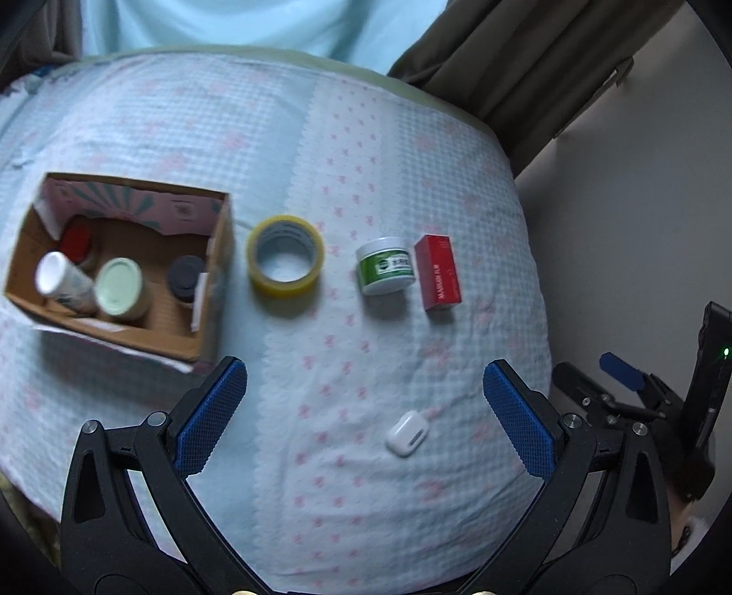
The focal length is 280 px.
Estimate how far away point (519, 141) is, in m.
0.69
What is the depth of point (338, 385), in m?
0.33
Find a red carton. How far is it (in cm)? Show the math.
Location: (438, 273)
Edges: (429, 234), (444, 308)
Apparent span = √((444 - 429)² + (308 - 234)²) = 76 px
Real span ≈ 10.8 cm
Distance from the camera = focal length · real span / apparent span = 280 · 10.8 / 76 = 39.8 cm
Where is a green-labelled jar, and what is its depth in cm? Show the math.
Location: (385, 273)
Edges: (356, 272), (411, 259)
Apparent span = √((411 - 356)² + (272 - 259)²) = 57 px
Real span ≈ 7.1 cm
Distance from the camera = focal length · real span / apparent span = 280 · 7.1 / 57 = 34.9 cm
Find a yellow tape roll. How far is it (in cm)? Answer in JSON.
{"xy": [286, 256], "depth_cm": 35.9}
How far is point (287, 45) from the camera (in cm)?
63.6
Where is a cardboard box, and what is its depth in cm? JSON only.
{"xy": [215, 270], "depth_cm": 24.7}
